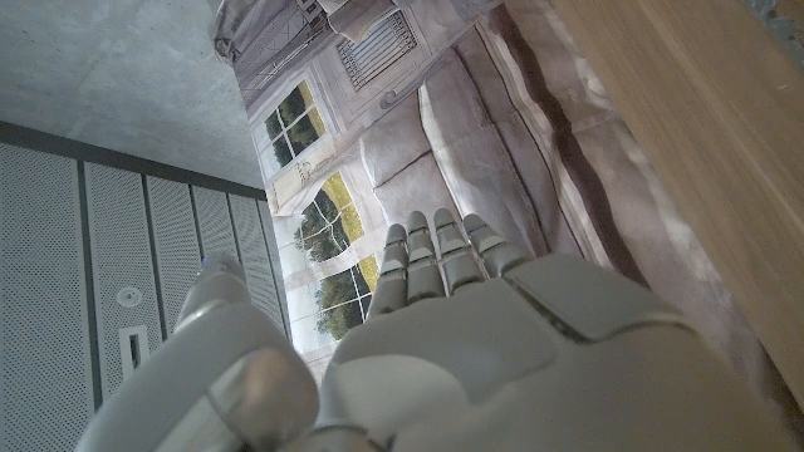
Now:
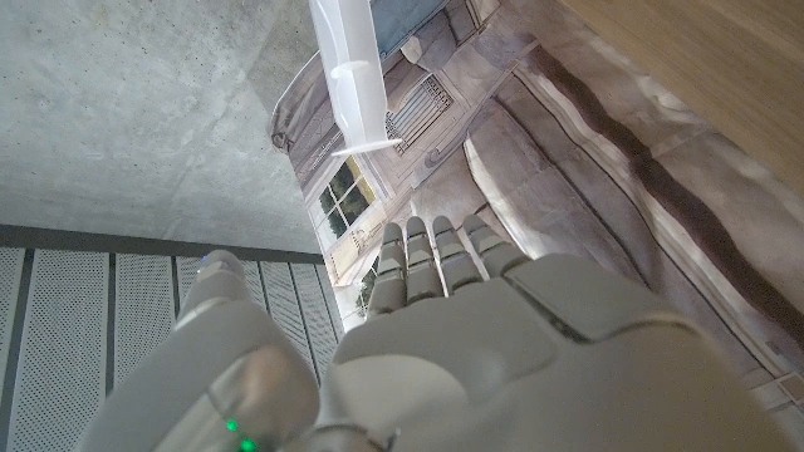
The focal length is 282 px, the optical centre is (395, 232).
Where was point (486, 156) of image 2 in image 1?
[437, 104]
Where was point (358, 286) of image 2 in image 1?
[298, 219]
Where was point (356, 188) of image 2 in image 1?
[306, 117]
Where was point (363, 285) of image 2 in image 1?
[304, 218]
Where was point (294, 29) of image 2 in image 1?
out of view
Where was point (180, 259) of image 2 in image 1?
[89, 165]
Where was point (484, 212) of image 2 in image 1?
[426, 158]
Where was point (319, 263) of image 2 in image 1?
[261, 197]
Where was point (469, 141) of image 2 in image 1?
[424, 86]
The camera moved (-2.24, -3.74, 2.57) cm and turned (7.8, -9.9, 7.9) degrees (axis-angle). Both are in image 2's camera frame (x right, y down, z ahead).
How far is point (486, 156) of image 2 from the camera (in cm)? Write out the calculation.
Match in image 1: (437, 104)
Lens distortion: small, but non-square pixels can throw off triangulation
Depth ≈ 53.1 cm
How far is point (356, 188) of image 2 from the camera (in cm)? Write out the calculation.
Match in image 1: (306, 117)
Lens distortion: small, but non-square pixels can throw off triangulation
Depth ≈ 82.1 cm
